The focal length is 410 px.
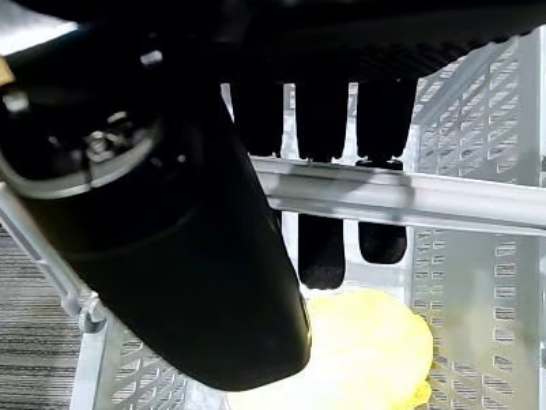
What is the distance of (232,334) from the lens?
3.51 inches

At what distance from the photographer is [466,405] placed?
27.3 cm

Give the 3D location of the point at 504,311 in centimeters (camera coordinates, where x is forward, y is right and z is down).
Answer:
(24.5, 14.3, 6.6)

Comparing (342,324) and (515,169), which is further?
(342,324)

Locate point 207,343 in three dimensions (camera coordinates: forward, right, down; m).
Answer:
(0.090, -0.014, 0.030)

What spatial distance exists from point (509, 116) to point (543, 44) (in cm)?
4.2

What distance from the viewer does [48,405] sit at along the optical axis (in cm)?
64.1

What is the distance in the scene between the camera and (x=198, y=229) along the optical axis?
6.9 cm

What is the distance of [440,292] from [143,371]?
0.786ft

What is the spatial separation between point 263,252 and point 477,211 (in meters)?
0.06

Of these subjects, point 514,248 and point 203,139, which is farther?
point 514,248

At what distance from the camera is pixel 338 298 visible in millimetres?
363

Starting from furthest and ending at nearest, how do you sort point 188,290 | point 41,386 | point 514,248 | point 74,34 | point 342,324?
point 41,386 > point 342,324 > point 514,248 > point 188,290 > point 74,34

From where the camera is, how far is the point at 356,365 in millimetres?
330

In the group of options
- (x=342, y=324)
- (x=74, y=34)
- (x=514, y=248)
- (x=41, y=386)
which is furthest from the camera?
(x=41, y=386)

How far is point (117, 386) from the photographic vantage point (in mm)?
254

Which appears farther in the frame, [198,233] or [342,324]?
[342,324]

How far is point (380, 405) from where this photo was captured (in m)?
0.32

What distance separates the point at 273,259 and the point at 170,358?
3.5 centimetres

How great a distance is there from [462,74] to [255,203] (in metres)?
0.30

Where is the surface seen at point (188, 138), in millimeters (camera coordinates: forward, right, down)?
(63, -13, -10)

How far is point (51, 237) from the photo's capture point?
0.217 feet

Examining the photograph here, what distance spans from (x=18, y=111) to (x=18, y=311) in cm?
79.8
